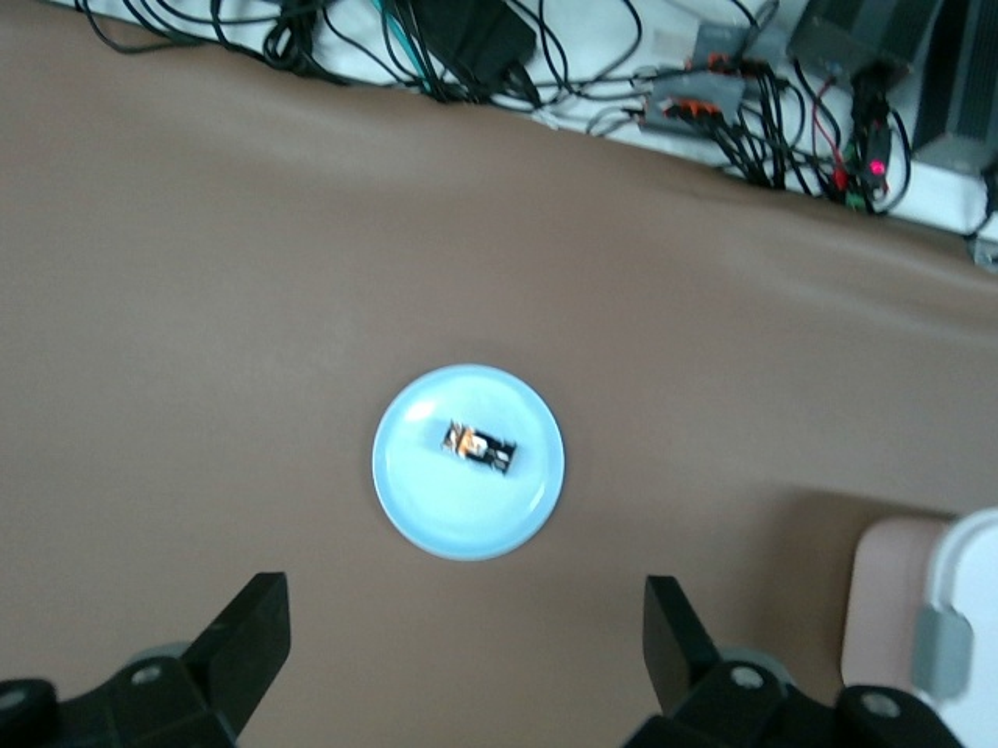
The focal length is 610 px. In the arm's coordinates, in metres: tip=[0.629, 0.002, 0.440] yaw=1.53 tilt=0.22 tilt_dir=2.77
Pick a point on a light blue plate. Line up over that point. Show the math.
Light blue plate: at (462, 510)
Going straight down, the gripper lands at: (463, 497)
Error right in the picture ≈ -0.003 m
Error up in the picture ≈ -0.012 m
Picture right, in the arm's axes = (cos(yaw), sin(yaw)) = (cos(1.53), sin(1.53)) = (0.041, 0.999)
Picture up, in the arm's axes = (-sin(yaw), cos(yaw)) = (-0.999, 0.041)
Move = error right × picture right + error up × picture up = -0.003 × (0.041, 0.999) + (-0.012) × (-0.999, 0.041) = (0.012, -0.003) m
Target = tip + move = (0.629, 0.002) + (0.012, -0.003) = (0.641, -0.001) m
Distance to move = √(0.012² + (-0.003)²) = 0.012 m
Lined up before moving (within 0.02 m)? 0.012 < 0.02, so yes
